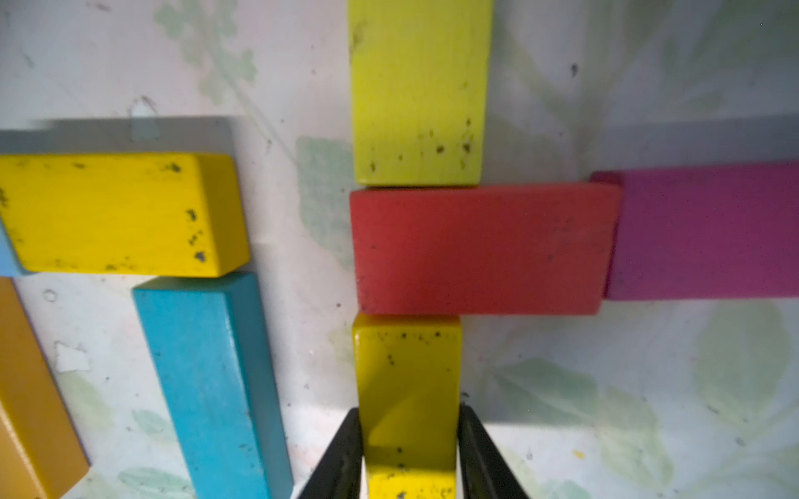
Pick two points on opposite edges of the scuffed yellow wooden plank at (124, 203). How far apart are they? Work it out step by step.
Physical size ≈ 3.0 cm
Endpoints: (124, 154), (124, 273)
Apparent size = 273 − 154 = 119 px
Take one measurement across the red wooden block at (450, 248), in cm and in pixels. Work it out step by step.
Physical size ≈ 5.9 cm
Endpoints: (354, 248), (611, 248)
Apparent size = 611 − 354 = 257 px
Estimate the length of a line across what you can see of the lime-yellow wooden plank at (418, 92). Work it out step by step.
Physical size ≈ 2.8 cm
Endpoints: (351, 92), (486, 92)
Apparent size = 486 − 351 = 135 px
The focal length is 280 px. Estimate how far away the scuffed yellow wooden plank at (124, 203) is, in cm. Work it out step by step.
Distance from the camera = focal length × physical size / apparent size = 280 × 3.0 / 119 = 7.1 cm
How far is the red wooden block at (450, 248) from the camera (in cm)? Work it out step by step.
Distance from the camera = focal length × physical size / apparent size = 280 × 5.9 / 257 = 6.4 cm
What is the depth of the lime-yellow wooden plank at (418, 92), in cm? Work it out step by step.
Distance from the camera = focal length × physical size / apparent size = 280 × 2.8 / 135 = 5.8 cm
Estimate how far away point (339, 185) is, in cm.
7.9
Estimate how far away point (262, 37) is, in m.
0.07
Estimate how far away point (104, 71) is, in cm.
7.6
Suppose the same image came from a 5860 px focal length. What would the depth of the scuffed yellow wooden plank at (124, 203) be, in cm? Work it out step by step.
Distance from the camera = focal length × physical size / apparent size = 5860 × 3.0 / 119 = 147.7 cm
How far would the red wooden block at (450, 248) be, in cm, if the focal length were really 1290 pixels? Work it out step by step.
Distance from the camera = focal length × physical size / apparent size = 1290 × 5.9 / 257 = 29.6 cm
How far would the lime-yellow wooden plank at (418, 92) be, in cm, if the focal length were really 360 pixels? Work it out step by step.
Distance from the camera = focal length × physical size / apparent size = 360 × 2.8 / 135 = 7.5 cm
